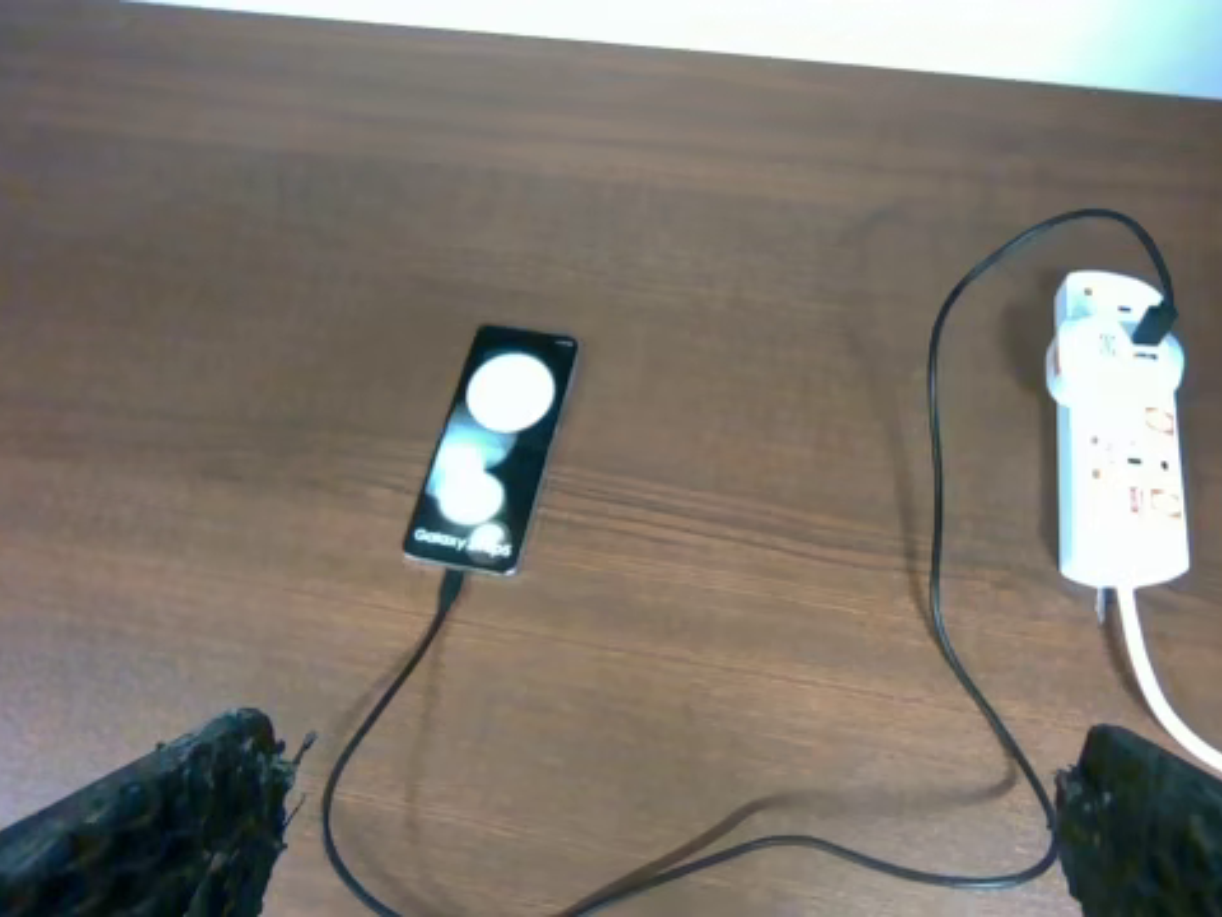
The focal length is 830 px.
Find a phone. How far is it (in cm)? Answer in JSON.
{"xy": [482, 482], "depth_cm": 50.8}
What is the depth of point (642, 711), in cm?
45.2
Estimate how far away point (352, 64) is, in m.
0.678
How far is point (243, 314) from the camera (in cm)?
57.3
